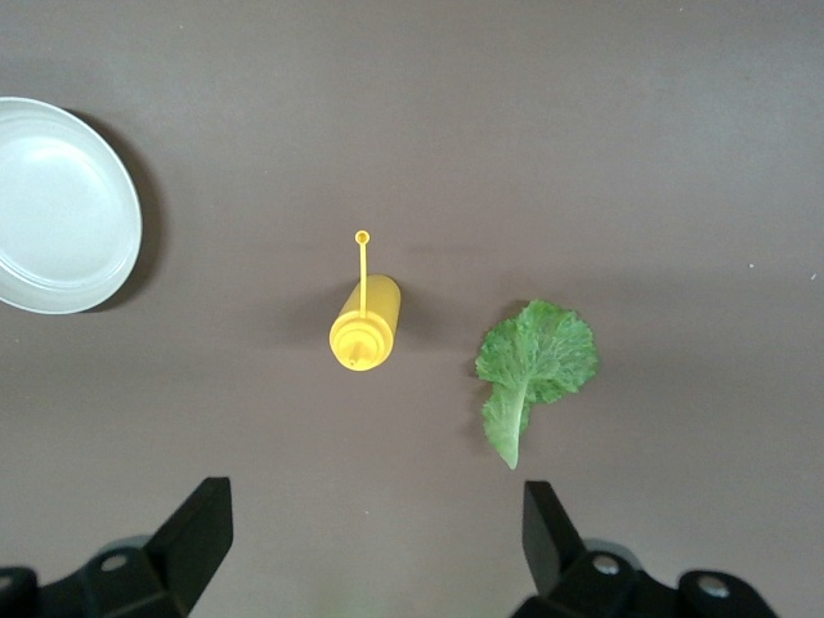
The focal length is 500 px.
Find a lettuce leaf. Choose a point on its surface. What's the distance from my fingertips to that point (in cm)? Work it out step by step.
Where the fingertips would meet: at (382, 492), depth ~ 16.4 cm
Lettuce leaf: at (538, 354), depth ~ 50.2 cm
Ahead = object depth - fingertip depth = 50.2 - 16.4 = 33.8 cm
Right of the fingertips ~ 13.5 cm
Down from the fingertips ~ -1.6 cm
Total distance = sqrt(ahead**2 + right**2 + down**2) = sqrt(33.8**2 + 13.5**2 + (-1.6)**2) = 36.4 cm
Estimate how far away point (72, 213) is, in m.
0.48
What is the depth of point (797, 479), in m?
0.56
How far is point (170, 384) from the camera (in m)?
0.54
